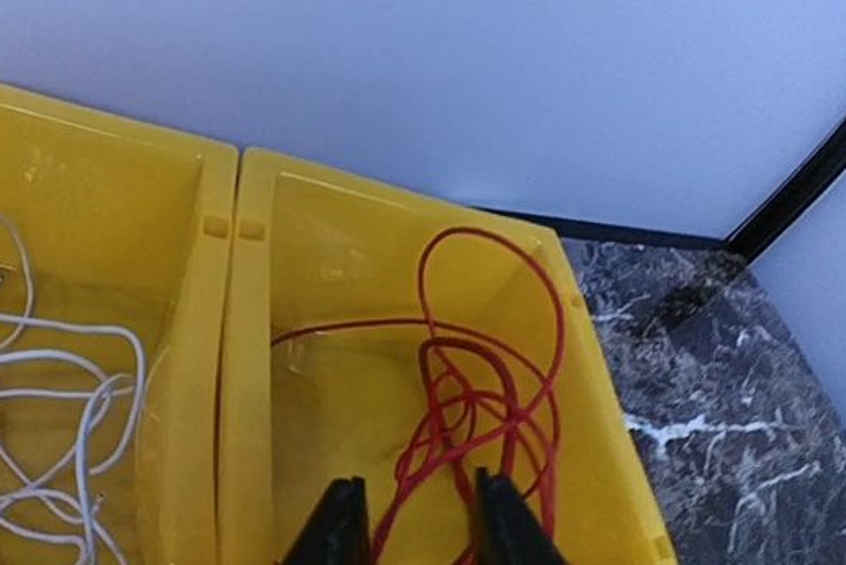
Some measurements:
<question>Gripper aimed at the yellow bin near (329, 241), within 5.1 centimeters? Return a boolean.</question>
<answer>true</answer>
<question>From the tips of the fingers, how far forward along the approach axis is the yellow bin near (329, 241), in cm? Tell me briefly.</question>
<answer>Roughly 9.5 centimeters ahead of the tips.</answer>
